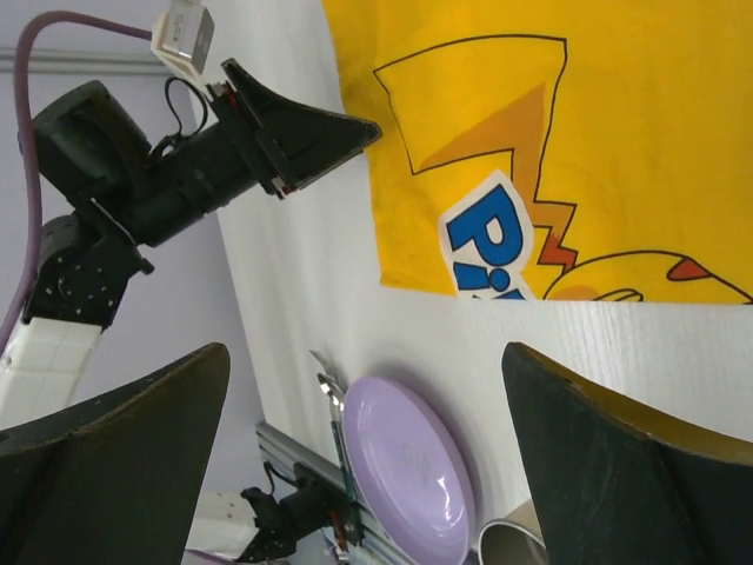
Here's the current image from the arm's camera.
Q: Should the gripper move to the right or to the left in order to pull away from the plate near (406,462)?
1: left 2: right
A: 1
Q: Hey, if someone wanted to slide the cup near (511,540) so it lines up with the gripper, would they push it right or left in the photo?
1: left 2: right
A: 1
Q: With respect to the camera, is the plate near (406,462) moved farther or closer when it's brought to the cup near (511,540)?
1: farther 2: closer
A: 2
